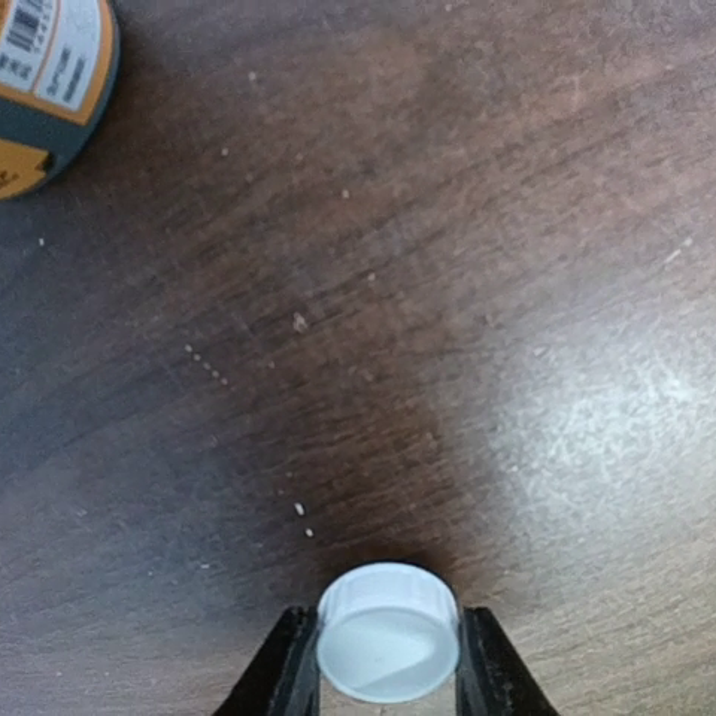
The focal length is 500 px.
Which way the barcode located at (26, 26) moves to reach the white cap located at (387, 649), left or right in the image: right.
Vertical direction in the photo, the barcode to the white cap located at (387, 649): down.
